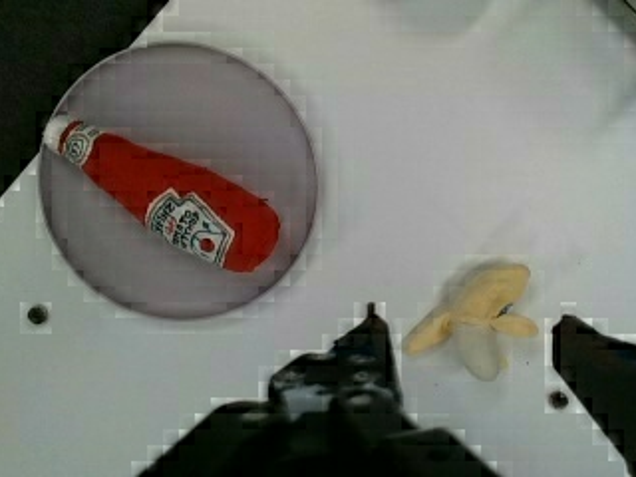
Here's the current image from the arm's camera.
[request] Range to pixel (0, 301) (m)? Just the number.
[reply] 0.586
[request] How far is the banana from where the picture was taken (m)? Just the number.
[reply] 0.561
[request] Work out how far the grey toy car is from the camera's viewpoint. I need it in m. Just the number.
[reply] no grey toy car visible
